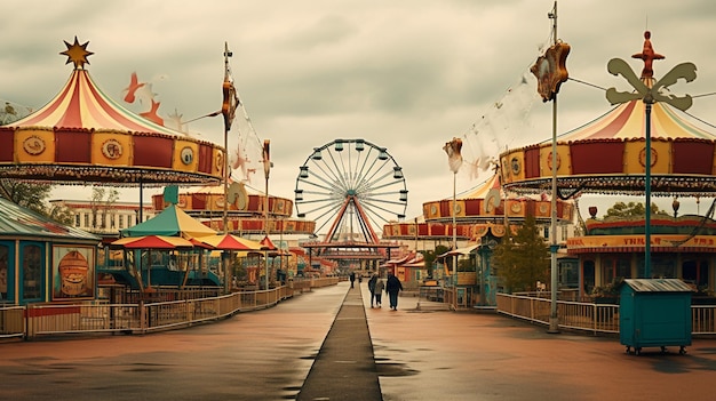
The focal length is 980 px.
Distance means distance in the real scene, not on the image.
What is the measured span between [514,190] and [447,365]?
74.2 feet

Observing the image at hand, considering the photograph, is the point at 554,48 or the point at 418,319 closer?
the point at 554,48

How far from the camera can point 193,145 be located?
31.0 metres

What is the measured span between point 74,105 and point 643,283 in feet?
61.2

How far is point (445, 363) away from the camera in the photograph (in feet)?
55.4

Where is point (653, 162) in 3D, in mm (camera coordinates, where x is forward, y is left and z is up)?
(29984, -9079, 1159)

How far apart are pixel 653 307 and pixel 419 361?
194 inches

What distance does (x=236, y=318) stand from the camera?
1227 inches

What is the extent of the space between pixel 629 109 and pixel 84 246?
17.7m

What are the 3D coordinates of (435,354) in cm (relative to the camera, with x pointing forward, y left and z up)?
(1858, -147, -294)

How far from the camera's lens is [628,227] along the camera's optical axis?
3086 centimetres

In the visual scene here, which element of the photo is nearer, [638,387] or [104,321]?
[638,387]

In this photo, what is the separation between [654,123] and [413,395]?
2116 centimetres

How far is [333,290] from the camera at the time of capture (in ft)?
219

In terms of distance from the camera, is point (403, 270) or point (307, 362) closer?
point (307, 362)

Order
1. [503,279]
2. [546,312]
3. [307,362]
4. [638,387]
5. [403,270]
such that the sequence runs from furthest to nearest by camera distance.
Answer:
[403,270]
[503,279]
[546,312]
[307,362]
[638,387]

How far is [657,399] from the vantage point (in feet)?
41.0

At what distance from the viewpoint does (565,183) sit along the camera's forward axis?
3422cm

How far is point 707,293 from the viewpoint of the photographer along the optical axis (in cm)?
2669

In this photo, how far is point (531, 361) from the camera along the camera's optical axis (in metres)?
17.3

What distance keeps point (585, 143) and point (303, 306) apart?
584 inches

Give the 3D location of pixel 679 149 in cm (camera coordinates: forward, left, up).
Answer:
(2983, -984, 157)

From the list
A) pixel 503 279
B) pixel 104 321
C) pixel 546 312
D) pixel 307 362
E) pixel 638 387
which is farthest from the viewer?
pixel 503 279
